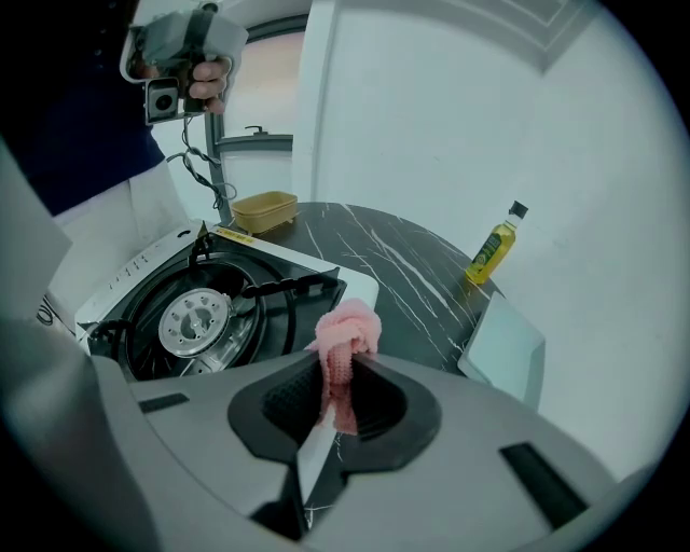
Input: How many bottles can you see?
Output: One
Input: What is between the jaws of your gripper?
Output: A pink cloth
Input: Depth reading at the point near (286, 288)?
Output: about 135 millimetres
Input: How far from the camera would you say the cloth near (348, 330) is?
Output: about 92 millimetres
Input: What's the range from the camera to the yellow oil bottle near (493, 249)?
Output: about 285 millimetres
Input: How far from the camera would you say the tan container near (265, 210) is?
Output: about 338 millimetres
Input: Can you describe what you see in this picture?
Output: My gripper is holding a pink cloth above a dark marbled table with a portable stove, a yellow container, a bottle of yellow liquid and a pale tray on it, while a person stands nearby holding a device.
